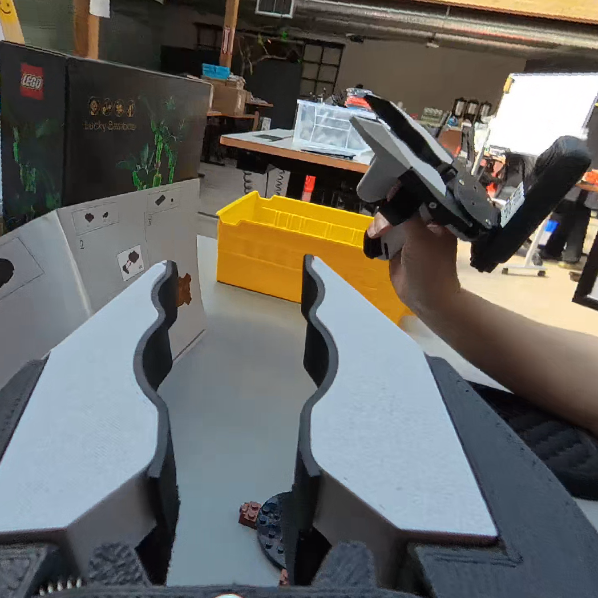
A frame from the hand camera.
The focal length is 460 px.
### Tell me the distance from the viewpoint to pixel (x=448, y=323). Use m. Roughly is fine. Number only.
0.48

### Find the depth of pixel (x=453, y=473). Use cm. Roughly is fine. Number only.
7

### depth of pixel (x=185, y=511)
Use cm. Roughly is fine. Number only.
30

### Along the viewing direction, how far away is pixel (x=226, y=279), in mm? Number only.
663

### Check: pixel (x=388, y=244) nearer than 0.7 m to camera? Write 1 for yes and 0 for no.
1

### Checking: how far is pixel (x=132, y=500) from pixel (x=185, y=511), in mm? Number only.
265

